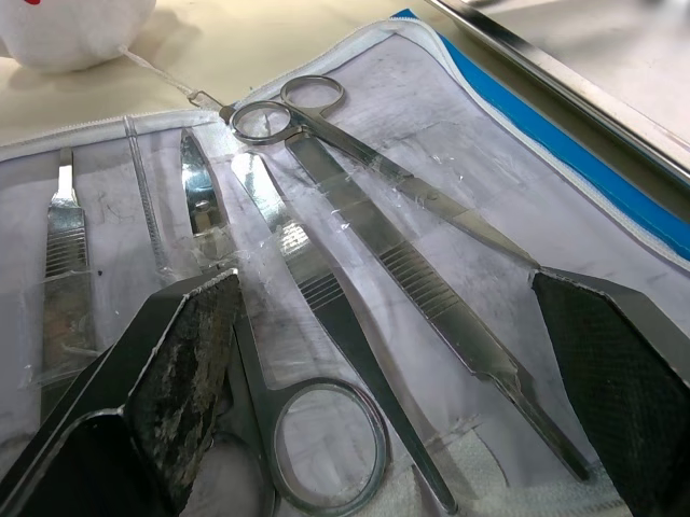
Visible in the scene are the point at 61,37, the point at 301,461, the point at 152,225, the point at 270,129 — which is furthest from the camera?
the point at 61,37

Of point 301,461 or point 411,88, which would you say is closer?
point 301,461

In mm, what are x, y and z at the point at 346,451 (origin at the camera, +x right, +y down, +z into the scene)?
(0, 38, 81)

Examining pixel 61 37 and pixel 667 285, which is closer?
pixel 667 285

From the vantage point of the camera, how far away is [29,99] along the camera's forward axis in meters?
0.163

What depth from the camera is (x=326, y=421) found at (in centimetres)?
8.5

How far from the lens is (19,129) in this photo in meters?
0.150

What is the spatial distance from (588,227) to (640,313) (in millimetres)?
45

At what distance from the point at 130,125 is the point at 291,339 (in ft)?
0.322

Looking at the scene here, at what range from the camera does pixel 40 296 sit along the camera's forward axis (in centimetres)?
10.1

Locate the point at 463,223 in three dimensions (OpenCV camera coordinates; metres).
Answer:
(0.030, -0.008, 0.112)

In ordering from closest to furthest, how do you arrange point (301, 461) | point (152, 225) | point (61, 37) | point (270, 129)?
point (301, 461), point (152, 225), point (270, 129), point (61, 37)

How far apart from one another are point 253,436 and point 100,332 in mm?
44

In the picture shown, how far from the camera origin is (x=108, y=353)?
0.215 feet

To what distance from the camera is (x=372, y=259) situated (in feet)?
0.352

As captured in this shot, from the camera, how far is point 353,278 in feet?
0.344

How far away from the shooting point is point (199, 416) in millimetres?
78

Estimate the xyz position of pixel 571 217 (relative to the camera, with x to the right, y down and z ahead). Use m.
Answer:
(0.059, -0.010, 0.110)

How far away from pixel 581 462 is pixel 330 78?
0.447 ft

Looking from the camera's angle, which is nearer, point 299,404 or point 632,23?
point 299,404

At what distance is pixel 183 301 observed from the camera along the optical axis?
7.4 centimetres

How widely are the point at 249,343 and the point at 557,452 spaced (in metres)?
0.066

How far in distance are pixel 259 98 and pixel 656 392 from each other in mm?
139
